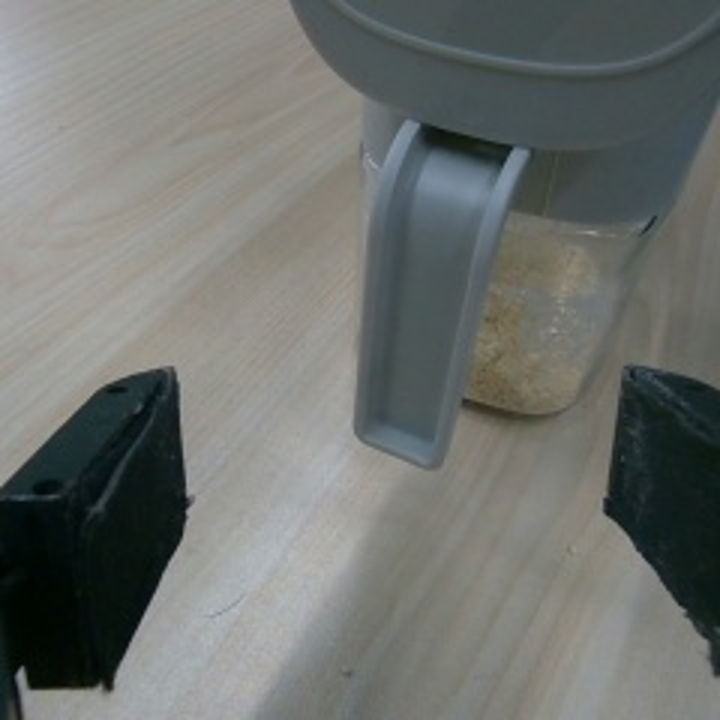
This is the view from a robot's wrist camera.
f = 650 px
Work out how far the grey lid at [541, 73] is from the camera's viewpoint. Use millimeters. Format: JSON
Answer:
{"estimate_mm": 96}
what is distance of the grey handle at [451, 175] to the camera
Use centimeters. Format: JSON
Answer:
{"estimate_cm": 11.1}
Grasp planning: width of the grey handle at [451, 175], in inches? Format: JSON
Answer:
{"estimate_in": 0.8}
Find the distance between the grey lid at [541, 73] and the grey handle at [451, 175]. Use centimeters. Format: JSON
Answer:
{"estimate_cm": 2.2}
